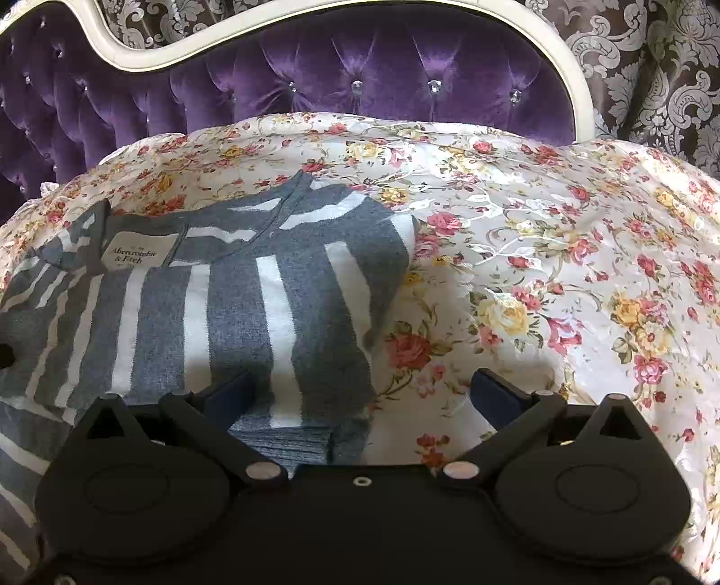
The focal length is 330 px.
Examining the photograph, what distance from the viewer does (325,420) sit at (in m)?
0.13

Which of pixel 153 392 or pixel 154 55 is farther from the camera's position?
pixel 154 55

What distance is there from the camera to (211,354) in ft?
0.48

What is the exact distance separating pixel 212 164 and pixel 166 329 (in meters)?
0.24

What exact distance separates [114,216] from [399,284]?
29.1 centimetres

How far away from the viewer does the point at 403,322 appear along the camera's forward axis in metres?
0.17

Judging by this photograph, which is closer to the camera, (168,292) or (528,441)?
(528,441)

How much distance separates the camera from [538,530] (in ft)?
0.13

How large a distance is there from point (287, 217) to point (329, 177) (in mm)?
81

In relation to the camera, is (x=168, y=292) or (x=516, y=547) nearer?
(x=516, y=547)

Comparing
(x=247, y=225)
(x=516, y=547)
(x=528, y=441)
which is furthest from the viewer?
(x=247, y=225)

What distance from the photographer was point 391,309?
0.18 m

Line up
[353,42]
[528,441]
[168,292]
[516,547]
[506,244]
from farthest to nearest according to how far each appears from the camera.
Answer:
1. [353,42]
2. [506,244]
3. [168,292]
4. [528,441]
5. [516,547]

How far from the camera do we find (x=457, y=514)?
49 millimetres

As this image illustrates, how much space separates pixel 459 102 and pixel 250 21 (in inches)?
12.61

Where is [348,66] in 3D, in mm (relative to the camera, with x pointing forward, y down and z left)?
(351, -286, 19)

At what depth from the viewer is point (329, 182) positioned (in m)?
0.26

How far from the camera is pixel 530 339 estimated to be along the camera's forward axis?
0.525 feet

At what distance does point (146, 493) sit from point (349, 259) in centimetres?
15.8

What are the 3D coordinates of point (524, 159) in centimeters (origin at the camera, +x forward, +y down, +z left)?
(29.6, -13.9, -16.4)

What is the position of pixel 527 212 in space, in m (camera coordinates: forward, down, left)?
(0.234, -0.064, -0.127)

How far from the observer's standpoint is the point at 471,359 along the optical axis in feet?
0.52

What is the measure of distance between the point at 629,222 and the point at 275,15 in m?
0.49
